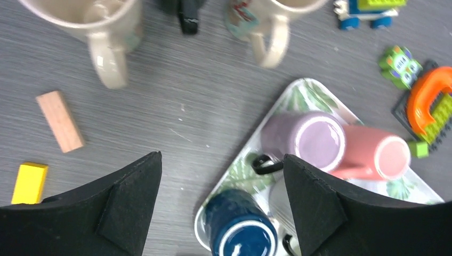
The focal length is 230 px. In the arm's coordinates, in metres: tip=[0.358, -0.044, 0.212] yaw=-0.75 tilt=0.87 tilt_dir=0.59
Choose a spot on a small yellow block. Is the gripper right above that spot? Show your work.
Small yellow block: at (32, 173)
Going straight down, the gripper lands at: (189, 137)
Offset right in the image ≈ -0.196 m
Offset up in the image ≈ -0.040 m
Image right, in the arm's axes = (cos(yaw), sin(yaw)) = (cos(-0.75), sin(-0.75)) = (0.732, -0.682)
Image up, in the arm's axes = (-sin(yaw), cos(yaw)) = (0.682, 0.732)
Move = offset right * image right + offset up * image up = -0.196 * (0.732, -0.682) + (-0.040) * (0.682, 0.732) = (-0.171, 0.104) m
Goal = tip + move = (0.358, -0.044) + (-0.171, 0.104) = (0.187, 0.060) m
Length of the move = sqrt((-0.171)^2 + 0.104^2) = 0.200 m
Lined up (within 0.02 m)? 0.200 >= 0.02, so no
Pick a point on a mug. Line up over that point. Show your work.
Mug: at (102, 22)
Going straight down, the gripper lands at: (189, 137)
Offset right in the image ≈ -0.082 m
Offset up in the image ≈ 0.100 m
Image right, in the arm's axes = (cos(yaw), sin(yaw)) = (cos(-0.75), sin(-0.75)) = (0.732, -0.682)
Image up, in the arm's axes = (-sin(yaw), cos(yaw)) = (0.682, 0.732)
Move = offset right * image right + offset up * image up = -0.082 * (0.732, -0.682) + 0.100 * (0.682, 0.732) = (0.008, 0.129) m
Goal = tip + move = (0.358, -0.044) + (0.008, 0.129) = (0.366, 0.085) m
Length of the move = sqrt(0.008^2 + 0.129^2) = 0.129 m
Lined up to begin with (within 0.02 m)? 0.129 >= 0.02, so no
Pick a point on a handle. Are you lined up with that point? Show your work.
Handle: at (107, 53)
Going straight down, the gripper lands at: (189, 137)
Offset right in the image ≈ -0.082 m
Offset up in the image ≈ 0.081 m
Image right, in the arm's axes = (cos(yaw), sin(yaw)) = (cos(-0.75), sin(-0.75)) = (0.732, -0.682)
Image up, in the arm's axes = (-sin(yaw), cos(yaw)) = (0.682, 0.732)
Move = offset right * image right + offset up * image up = -0.082 * (0.732, -0.682) + 0.081 * (0.682, 0.732) = (-0.005, 0.115) m
Goal = tip + move = (0.358, -0.044) + (-0.005, 0.115) = (0.353, 0.071) m
Length of the move = sqrt((-0.005)^2 + 0.115^2) = 0.115 m
Lined up (within 0.02 m)? 0.115 >= 0.02, so no
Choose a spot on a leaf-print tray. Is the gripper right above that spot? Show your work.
Leaf-print tray: at (306, 96)
Going straight down, the gripper lands at: (189, 137)
Offset right in the image ≈ 0.187 m
Offset up in the image ≈ 0.063 m
Image right, in the arm's axes = (cos(yaw), sin(yaw)) = (cos(-0.75), sin(-0.75)) = (0.732, -0.682)
Image up, in the arm's axes = (-sin(yaw), cos(yaw)) = (0.682, 0.732)
Move = offset right * image right + offset up * image up = 0.187 * (0.732, -0.682) + 0.063 * (0.682, 0.732) = (0.180, -0.081) m
Goal = tip + move = (0.358, -0.044) + (0.180, -0.081) = (0.538, -0.125) m
Length of the move = sqrt(0.180^2 + (-0.081)^2) = 0.197 m
Lined up (within 0.02 m)? 0.197 >= 0.02, so no
